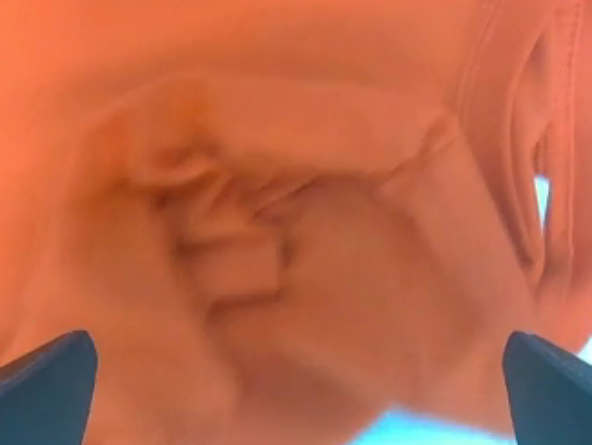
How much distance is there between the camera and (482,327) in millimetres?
220

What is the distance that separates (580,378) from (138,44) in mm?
209

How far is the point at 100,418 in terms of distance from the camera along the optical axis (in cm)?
21.8

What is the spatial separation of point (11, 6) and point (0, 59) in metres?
0.021

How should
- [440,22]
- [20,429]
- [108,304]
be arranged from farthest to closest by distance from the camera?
[440,22]
[108,304]
[20,429]

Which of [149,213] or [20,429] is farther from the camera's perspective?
[149,213]

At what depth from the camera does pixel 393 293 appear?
0.230 metres

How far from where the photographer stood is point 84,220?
23.0 cm

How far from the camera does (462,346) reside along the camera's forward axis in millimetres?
222

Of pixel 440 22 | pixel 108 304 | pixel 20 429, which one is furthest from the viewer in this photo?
pixel 440 22

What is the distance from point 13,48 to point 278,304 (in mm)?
145

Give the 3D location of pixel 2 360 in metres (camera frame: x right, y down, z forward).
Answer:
(-0.113, 0.053, 0.269)

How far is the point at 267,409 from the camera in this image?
0.242m

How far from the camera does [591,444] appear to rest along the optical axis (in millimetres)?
105

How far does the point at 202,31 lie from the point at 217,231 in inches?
3.15

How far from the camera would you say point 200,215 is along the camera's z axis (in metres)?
0.235

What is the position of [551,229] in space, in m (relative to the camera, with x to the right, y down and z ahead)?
(0.088, 0.003, 0.244)

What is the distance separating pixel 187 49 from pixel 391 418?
156mm

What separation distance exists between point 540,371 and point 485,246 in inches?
3.68

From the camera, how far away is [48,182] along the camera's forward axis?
0.881 ft

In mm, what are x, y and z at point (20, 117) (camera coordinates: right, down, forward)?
(-105, -40, 274)

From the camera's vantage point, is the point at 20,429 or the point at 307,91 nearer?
the point at 20,429

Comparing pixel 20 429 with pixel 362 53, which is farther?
pixel 362 53
